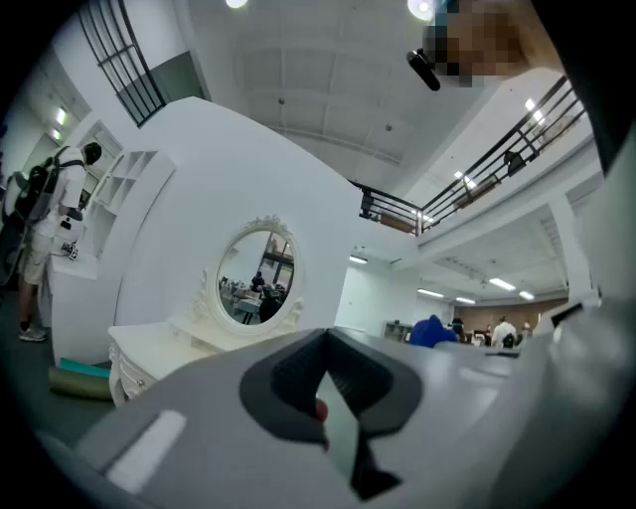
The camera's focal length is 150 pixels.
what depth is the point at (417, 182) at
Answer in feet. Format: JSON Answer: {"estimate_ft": 12.4}
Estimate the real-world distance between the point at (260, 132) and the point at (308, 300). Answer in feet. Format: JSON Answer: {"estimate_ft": 5.1}
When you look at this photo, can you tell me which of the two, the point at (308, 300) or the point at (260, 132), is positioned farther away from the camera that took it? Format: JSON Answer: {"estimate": "point at (260, 132)"}
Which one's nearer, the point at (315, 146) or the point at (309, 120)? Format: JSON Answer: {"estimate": "point at (309, 120)"}
